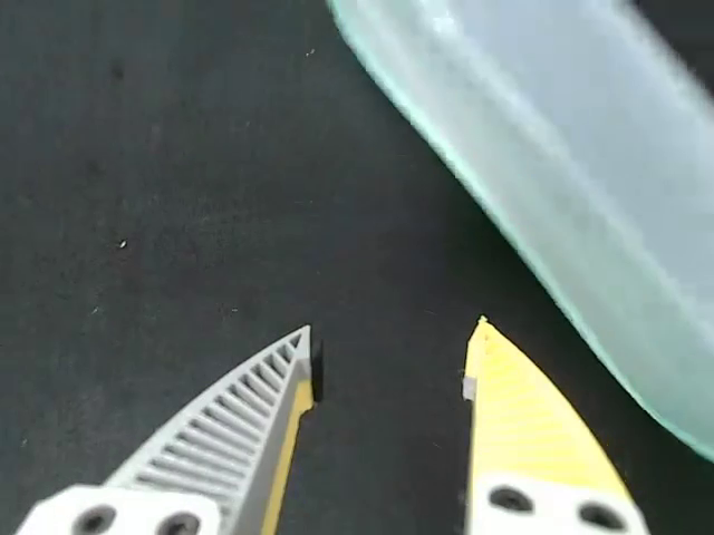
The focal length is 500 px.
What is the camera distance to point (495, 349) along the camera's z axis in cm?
12.1

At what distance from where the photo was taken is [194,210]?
0.737ft

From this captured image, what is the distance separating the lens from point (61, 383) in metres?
0.220

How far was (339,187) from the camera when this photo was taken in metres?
0.225

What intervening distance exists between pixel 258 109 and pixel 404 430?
6.15 inches

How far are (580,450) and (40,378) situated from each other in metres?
0.223

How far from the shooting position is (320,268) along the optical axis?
22.3 centimetres

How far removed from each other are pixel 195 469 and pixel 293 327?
0.138m

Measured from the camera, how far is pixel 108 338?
22.1 centimetres

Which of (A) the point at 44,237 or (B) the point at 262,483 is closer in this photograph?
(B) the point at 262,483

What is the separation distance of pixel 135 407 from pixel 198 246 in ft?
0.244

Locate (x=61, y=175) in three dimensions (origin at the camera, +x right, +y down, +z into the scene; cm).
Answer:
(-13.2, -4.1, 22.6)

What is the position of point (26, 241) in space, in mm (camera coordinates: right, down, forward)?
(-147, -12, 225)

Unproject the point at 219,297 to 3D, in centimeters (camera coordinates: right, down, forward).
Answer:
(-6.1, 1.3, 22.2)

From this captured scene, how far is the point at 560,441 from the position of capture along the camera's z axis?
3.51 inches

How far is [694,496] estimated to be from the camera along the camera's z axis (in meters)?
0.215

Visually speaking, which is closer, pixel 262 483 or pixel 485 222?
pixel 262 483

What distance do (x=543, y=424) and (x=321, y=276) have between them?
13.9cm

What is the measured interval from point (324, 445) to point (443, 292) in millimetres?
84

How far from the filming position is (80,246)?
22.4cm
